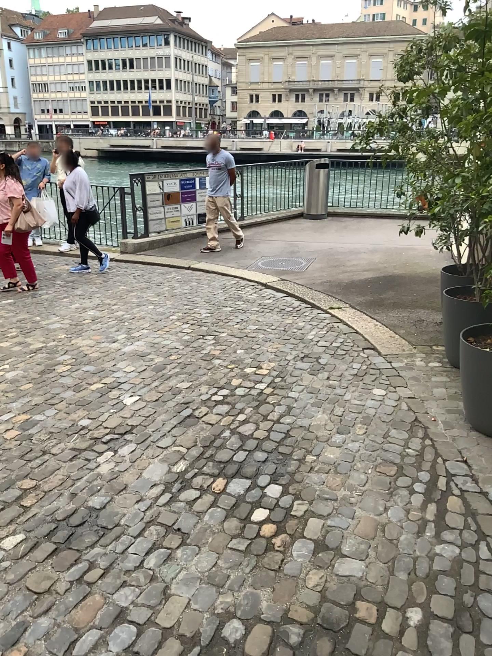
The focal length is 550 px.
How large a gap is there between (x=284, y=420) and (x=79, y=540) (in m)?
1.42

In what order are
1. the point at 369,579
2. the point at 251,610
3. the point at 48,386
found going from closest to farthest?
the point at 251,610 → the point at 369,579 → the point at 48,386

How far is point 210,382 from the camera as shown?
383 centimetres

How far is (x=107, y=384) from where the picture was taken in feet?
12.4

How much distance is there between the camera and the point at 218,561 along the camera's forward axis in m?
2.14

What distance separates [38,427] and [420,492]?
6.96 ft

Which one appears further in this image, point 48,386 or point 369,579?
point 48,386

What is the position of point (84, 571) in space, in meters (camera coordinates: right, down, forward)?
(-0.61, 0.95, 2.08)

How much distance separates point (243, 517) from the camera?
2408 millimetres

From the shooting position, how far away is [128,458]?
286 centimetres

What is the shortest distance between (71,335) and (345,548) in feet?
10.8

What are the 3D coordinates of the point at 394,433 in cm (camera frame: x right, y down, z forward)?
(87, 65, 317)

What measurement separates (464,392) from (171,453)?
1687 millimetres

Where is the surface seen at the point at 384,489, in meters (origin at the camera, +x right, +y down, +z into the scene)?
(0.67, 0.81, 2.62)

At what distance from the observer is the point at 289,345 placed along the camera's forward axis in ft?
14.9

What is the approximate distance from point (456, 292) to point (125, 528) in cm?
310

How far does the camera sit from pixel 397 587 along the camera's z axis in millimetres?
2035

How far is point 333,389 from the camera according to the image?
374 centimetres

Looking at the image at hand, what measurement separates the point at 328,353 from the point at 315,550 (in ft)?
7.60

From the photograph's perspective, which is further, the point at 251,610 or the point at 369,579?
the point at 369,579

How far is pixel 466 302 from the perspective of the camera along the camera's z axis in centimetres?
406

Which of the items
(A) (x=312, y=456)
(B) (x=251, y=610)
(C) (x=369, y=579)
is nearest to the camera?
(B) (x=251, y=610)
